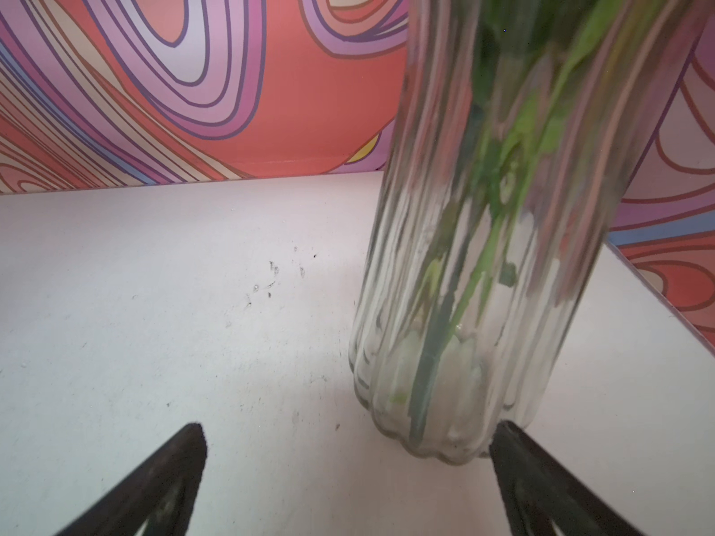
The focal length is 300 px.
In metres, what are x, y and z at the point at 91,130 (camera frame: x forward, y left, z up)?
(0.365, 0.334, 0.163)

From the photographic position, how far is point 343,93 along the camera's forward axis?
1.173 ft

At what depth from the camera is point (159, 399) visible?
0.187 meters

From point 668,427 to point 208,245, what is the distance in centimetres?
35.6

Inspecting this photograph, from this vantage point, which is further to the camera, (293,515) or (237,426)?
(237,426)

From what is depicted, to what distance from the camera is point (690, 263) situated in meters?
0.274

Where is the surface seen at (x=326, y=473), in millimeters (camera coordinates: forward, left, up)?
(160, 17, -102)

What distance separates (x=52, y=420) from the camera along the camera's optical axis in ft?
0.589

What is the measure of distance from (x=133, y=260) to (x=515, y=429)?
12.75 inches

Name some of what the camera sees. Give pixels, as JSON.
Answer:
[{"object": "clear glass vase", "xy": [470, 279]}]

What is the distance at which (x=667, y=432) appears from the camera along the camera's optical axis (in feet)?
0.563

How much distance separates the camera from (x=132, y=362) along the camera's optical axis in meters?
0.205

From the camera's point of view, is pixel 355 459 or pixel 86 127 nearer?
pixel 355 459

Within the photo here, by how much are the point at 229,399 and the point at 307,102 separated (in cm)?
31.8

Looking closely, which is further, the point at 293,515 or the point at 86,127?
the point at 86,127

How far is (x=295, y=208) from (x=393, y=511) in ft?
0.872

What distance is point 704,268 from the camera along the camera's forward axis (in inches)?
10.37

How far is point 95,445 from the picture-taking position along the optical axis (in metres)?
0.170
